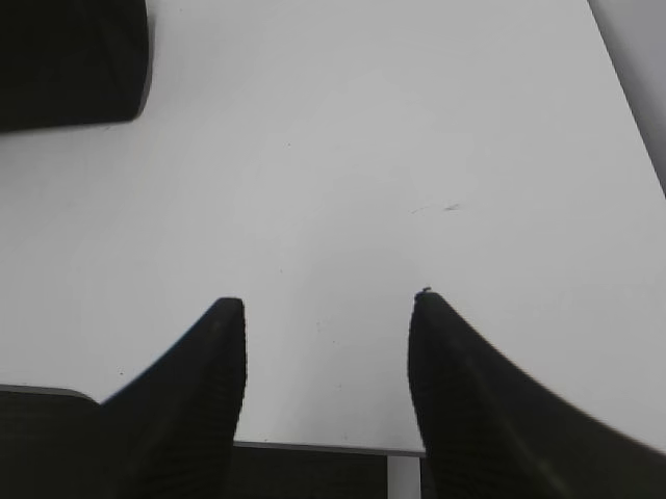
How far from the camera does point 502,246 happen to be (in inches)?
14.65

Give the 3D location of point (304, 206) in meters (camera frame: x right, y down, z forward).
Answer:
(-0.024, -0.019, 0.389)

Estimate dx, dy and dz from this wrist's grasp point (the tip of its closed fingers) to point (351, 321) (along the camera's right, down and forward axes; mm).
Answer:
(12, 35, 219)

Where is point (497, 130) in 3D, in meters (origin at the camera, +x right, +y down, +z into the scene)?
(0.137, -0.085, 0.433)

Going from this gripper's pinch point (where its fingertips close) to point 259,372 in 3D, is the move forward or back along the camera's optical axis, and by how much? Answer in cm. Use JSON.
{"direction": "forward", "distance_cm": 20.0}

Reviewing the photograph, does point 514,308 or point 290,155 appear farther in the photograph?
point 290,155

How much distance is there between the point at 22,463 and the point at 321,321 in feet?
0.93

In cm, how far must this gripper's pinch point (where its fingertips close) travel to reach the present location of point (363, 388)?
21.0

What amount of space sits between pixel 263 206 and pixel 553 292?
216 mm

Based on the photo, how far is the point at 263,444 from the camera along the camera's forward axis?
11.82 inches

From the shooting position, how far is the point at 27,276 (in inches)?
13.88

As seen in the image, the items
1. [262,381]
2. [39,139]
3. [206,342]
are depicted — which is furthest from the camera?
[39,139]

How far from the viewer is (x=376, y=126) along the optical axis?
0.43 m

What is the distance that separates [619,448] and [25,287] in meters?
0.38

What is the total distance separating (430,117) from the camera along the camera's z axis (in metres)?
0.44

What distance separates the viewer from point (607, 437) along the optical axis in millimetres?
68

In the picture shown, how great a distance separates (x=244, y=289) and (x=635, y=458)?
306 mm

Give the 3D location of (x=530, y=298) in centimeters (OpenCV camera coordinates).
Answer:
(13.3, 4.7, 35.0)

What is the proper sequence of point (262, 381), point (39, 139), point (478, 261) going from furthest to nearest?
1. point (39, 139)
2. point (478, 261)
3. point (262, 381)

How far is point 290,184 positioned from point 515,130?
0.20 meters

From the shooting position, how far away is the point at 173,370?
0.09 metres

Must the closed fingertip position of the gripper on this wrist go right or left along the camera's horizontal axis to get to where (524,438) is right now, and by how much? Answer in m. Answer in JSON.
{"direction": "right", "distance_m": 0.026}

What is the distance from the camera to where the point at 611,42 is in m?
0.49

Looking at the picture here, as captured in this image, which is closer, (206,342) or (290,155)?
(206,342)

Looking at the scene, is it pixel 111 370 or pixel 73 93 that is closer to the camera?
pixel 111 370

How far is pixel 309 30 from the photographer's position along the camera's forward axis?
0.50 metres

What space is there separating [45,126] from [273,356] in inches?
10.77
